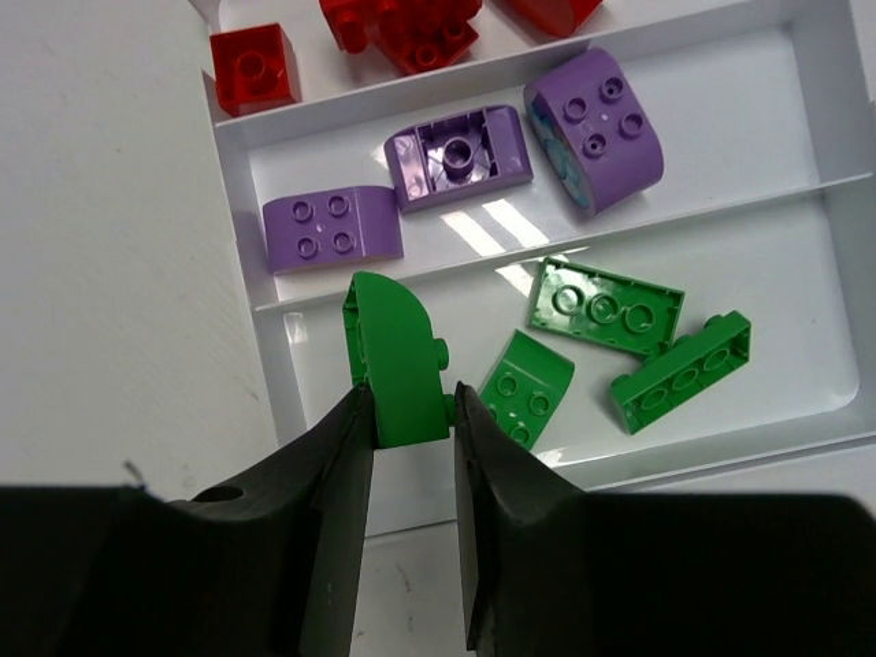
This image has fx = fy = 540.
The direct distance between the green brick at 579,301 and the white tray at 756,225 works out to 9.1 cm.
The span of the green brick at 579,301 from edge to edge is 3.2 cm.
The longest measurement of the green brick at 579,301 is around 6.5 cm.
